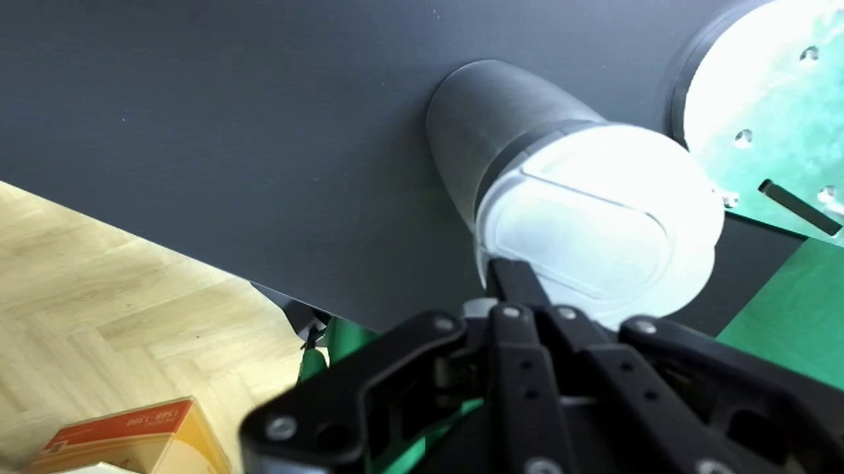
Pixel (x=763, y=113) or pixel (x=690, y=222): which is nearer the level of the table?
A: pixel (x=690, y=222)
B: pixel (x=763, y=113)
B: pixel (x=763, y=113)
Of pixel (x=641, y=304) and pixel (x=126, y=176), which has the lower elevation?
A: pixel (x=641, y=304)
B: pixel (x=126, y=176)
B: pixel (x=126, y=176)
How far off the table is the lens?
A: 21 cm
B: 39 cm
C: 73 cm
B: 39 cm
